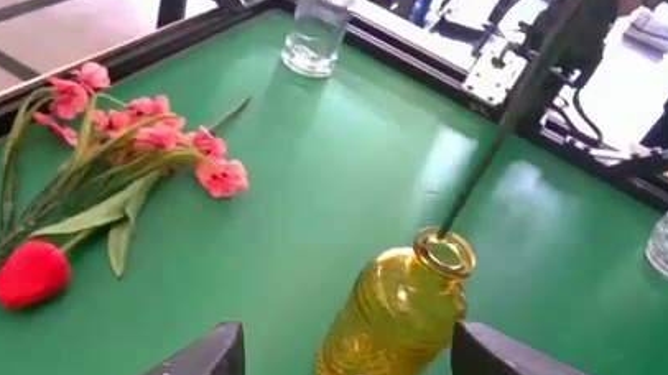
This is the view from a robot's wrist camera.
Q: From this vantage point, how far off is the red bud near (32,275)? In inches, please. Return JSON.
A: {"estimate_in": 12.5}
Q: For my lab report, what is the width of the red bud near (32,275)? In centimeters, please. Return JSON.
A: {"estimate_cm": 4.6}
